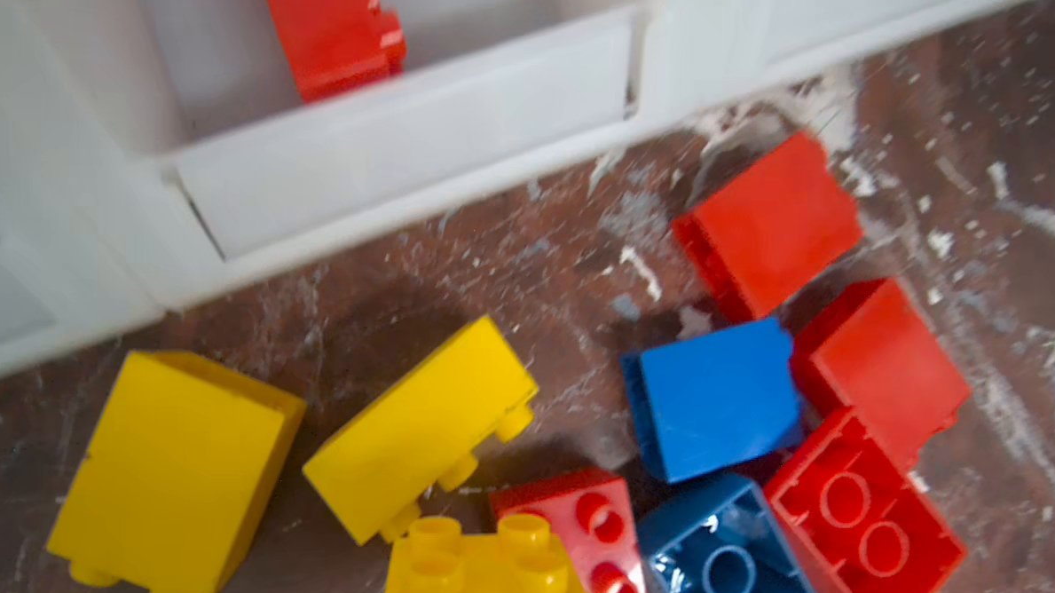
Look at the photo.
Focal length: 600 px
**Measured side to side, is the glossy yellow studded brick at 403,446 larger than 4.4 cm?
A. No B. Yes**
A

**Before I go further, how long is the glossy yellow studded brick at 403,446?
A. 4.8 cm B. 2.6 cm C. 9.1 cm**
A

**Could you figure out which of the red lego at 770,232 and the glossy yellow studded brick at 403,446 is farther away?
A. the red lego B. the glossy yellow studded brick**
A

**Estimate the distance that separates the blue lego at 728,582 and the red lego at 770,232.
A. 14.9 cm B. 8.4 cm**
B

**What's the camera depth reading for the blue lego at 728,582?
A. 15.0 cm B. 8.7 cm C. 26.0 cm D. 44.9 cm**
A

